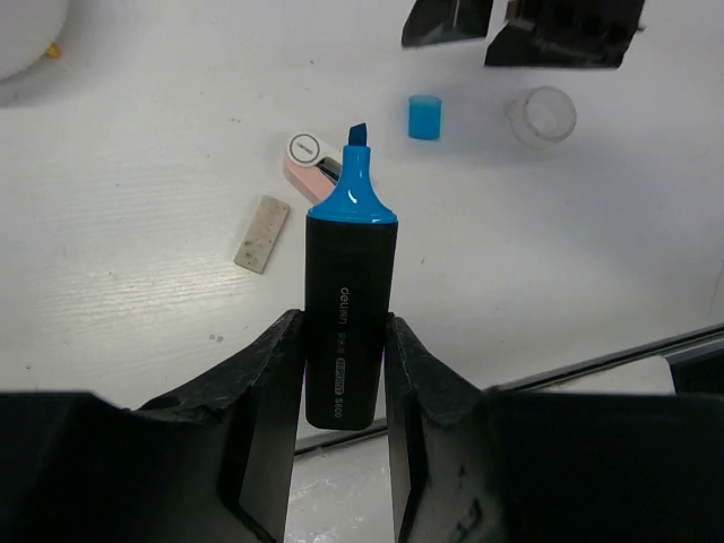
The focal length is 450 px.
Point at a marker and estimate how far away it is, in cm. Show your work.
Pixel: (351, 226)
Edges: (305, 275), (390, 278)
Size in pixels = sqrt((390 - 305)^2 + (278 - 275)^2) = 85 px
Physical size: about 2.6 cm
Distance from the camera = focal length * physical size / size in pixels = 450 * 2.6 / 85 = 13.8 cm
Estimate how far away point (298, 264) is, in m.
0.330
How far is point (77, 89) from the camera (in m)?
0.306
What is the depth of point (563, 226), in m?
0.385
